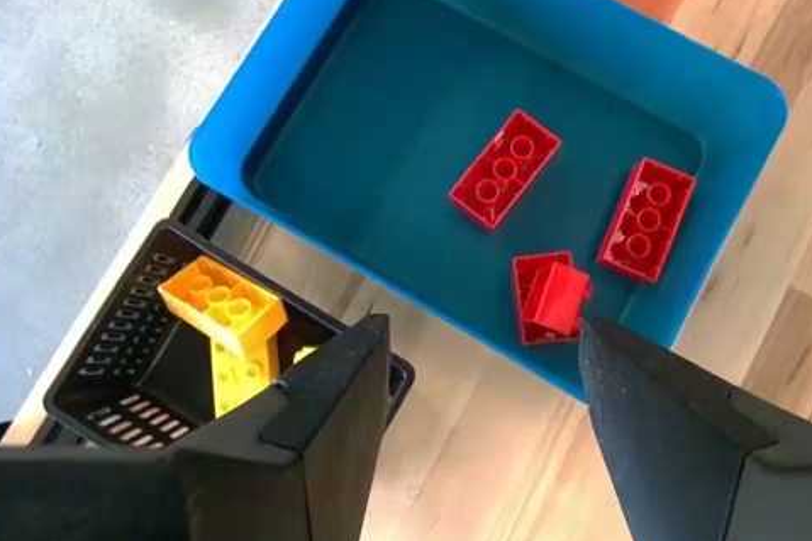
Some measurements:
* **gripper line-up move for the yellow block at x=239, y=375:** Left by 12.4 cm / down by 11.4 cm
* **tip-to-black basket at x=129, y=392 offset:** Left by 19.1 cm / down by 12.9 cm / forward by 16.8 cm
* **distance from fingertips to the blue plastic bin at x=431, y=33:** 28.8 cm
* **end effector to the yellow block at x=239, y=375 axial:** 16.3 cm
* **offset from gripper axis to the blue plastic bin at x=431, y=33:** Left by 2.0 cm / up by 6.5 cm
